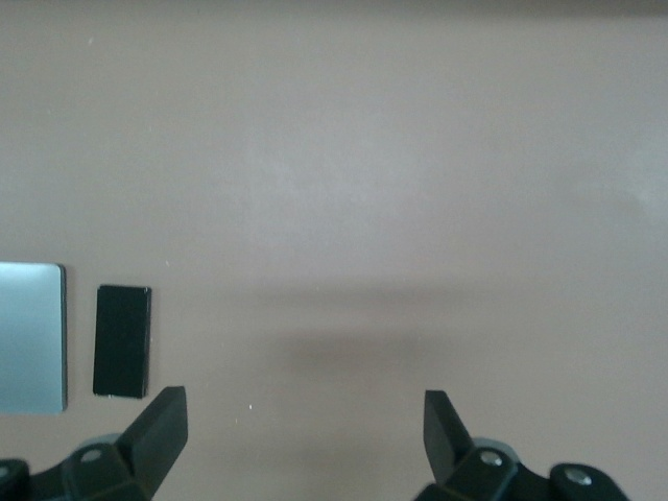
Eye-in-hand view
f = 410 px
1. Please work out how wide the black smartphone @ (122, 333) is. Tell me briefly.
3.0 inches wide.
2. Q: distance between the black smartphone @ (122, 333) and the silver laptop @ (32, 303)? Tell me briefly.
~5.1 inches
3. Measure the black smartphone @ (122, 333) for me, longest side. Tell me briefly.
About 6.1 inches, I think.
